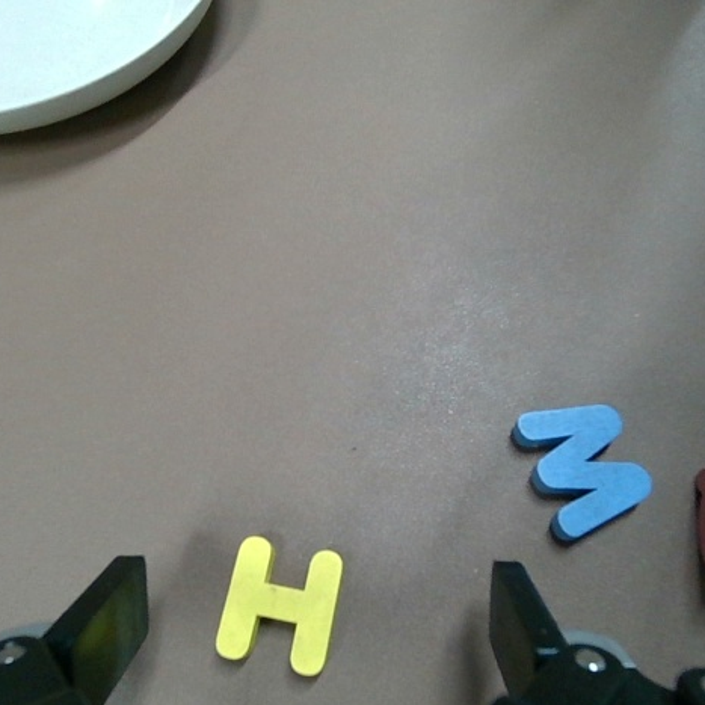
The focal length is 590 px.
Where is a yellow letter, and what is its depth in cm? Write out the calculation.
Position in the image: (255, 600)
Edge pixels: (228, 593), (334, 617)
Size in pixels = sqrt((334 - 228)^2 + (617 - 593)^2) = 109 px
Actual size ≈ 2.9 cm
Distance = focal length * actual size / size in pixels = 590 * 2.9 / 109 = 15.7 cm
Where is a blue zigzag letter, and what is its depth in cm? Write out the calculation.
Position in the image: (578, 434)
Edge pixels: (561, 410), (608, 521)
Size in pixels = sqrt((608 - 561)^2 + (521 - 410)^2) = 121 px
Actual size ≈ 3.5 cm
Distance = focal length * actual size / size in pixels = 590 * 3.5 / 121 = 17.1 cm
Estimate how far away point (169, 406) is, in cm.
18.7
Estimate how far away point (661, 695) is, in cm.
10.3
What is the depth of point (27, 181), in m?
0.225
